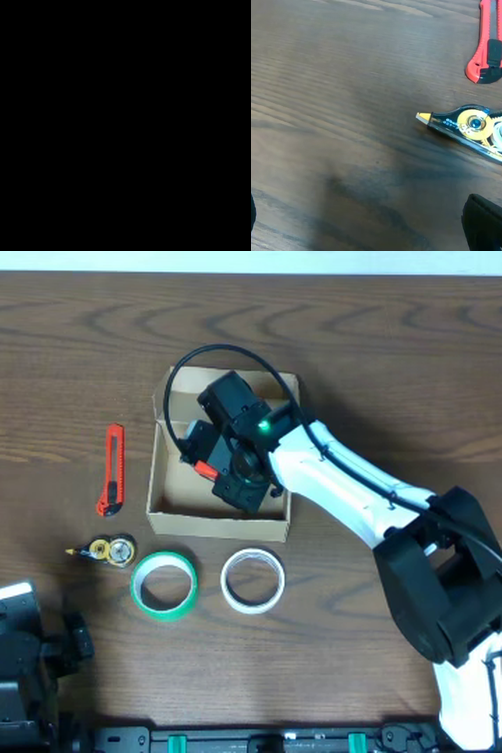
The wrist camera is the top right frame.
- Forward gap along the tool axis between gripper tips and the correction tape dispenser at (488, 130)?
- 10.9 cm
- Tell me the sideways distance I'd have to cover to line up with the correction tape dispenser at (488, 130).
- 11.8 cm to the right
